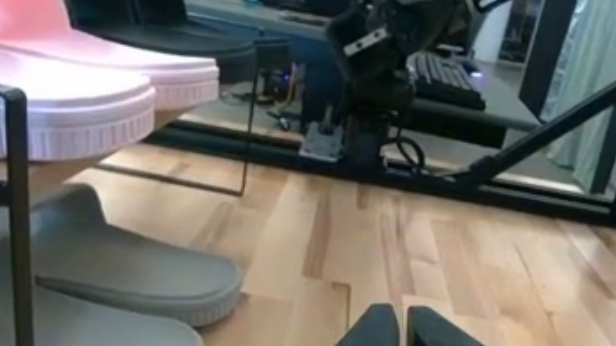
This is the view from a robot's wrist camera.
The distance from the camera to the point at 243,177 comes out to 700 mm.
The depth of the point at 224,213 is 639 mm.
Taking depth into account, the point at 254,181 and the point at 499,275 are 320 mm apart.
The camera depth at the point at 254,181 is 739 mm.
